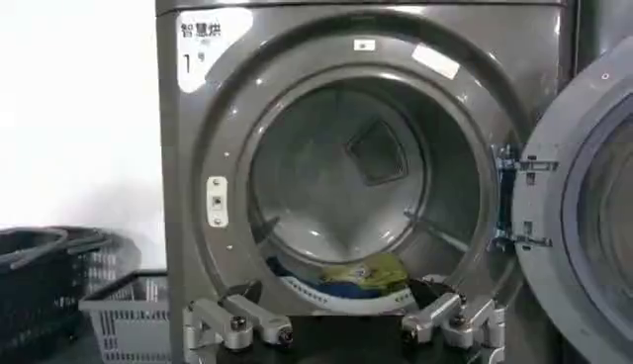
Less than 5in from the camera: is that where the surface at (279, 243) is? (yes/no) Yes
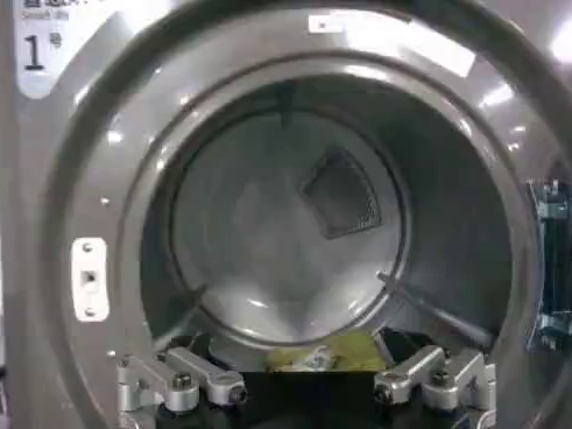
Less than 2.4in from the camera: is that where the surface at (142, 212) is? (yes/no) Yes
